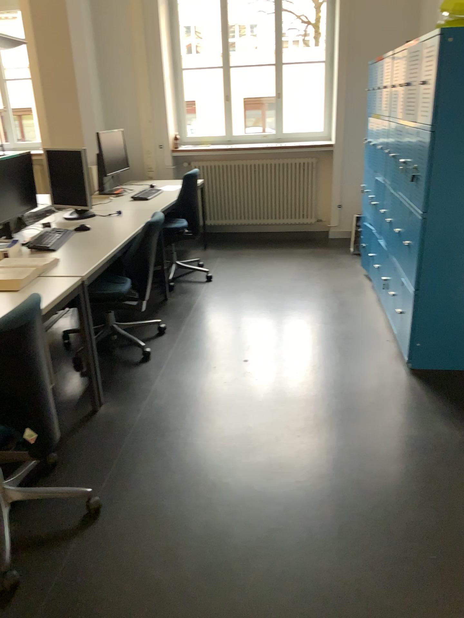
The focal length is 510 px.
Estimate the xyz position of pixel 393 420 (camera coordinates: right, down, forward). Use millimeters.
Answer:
(790, 572, 2496)

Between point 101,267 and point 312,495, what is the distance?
1.58m

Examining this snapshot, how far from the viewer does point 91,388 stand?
274 cm

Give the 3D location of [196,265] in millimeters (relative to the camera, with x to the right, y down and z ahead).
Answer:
(-329, -342, 4801)

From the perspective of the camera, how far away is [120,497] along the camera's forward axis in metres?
2.07

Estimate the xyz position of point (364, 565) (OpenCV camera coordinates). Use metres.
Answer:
(0.45, 0.88, 1.73)

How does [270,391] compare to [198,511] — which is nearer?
[198,511]

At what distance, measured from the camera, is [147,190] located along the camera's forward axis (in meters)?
4.58

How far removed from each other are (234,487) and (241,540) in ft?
0.91

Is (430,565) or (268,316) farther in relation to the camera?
(268,316)

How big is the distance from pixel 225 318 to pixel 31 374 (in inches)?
84.6

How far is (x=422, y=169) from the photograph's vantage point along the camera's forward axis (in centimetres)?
238

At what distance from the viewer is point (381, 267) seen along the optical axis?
3.41 m

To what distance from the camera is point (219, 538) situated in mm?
1857

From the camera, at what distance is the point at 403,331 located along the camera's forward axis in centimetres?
293

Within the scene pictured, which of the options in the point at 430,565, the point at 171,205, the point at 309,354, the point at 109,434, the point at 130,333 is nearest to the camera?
the point at 430,565

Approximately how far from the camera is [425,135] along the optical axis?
2379 mm

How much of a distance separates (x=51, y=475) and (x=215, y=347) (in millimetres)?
1388

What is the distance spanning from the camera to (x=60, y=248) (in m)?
2.97

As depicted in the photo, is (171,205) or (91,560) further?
(171,205)

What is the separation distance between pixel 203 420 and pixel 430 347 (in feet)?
4.17

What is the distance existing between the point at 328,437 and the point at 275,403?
379 millimetres

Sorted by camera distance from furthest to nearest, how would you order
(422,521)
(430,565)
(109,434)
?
(109,434) > (422,521) > (430,565)
